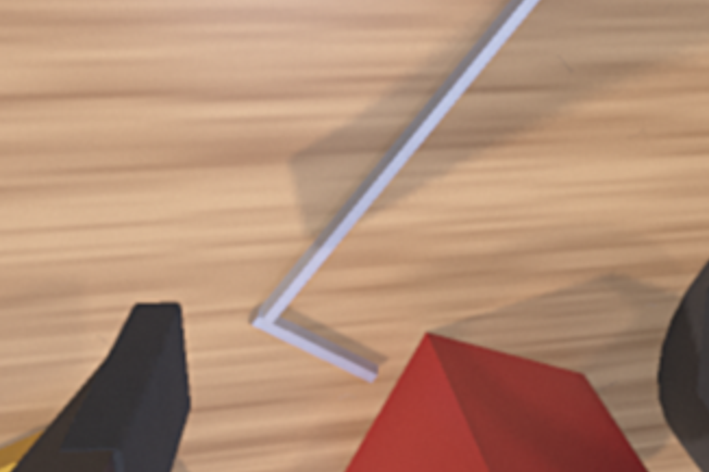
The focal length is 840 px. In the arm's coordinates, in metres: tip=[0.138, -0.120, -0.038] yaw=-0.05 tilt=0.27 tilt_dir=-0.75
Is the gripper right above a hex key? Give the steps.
Hex key: pixel (375, 188)
Going straight down, the gripper lands at: (380, 213)
Error right in the image ≈ -0.001 m
Error up in the image ≈ 0.007 m
Image right, in the arm's axes = (cos(yaw), sin(yaw)) = (cos(-0.05), sin(-0.05)) = (0.999, -0.050)
Image up, in the arm's axes = (-sin(yaw), cos(yaw)) = (0.050, 0.999)
Move = error right * image right + error up * image up = -0.001 * (0.999, -0.050) + 0.007 * (0.050, 0.999) = (-0.001, 0.007) m
New position = tip + move = (0.138, -0.120) + (-0.001, 0.007) = (0.137, -0.113) m
Length of the move = sqrt((-0.001)^2 + 0.007^2) = 0.007 m
Lined up (within 0.02 m)? 0.007 < 0.02, so yes
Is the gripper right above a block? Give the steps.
Block: pixel (494, 442)
Going straight down, the gripper lands at: (380, 213)
Error right in the image ≈ 0.011 m
Error up in the image ≈ -0.029 m
Image right, in the arm's axes = (cos(yaw), sin(yaw)) = (cos(-0.05), sin(-0.05)) = (0.999, -0.050)
Image up, in the arm's axes = (-sin(yaw), cos(yaw)) = (0.050, 0.999)
Move = error right * image right + error up * image up = 0.011 * (0.999, -0.050) + (-0.029) * (0.050, 0.999) = (0.010, -0.030) m
New position = tip + move = (0.138, -0.120) + (0.010, -0.030) = (0.148, -0.150) m
Length of the move = sqrt(0.010^2 + (-0.030)^2) = 0.032 m
Lined up (within 0.02 m)? 0.032 >= 0.02, so no
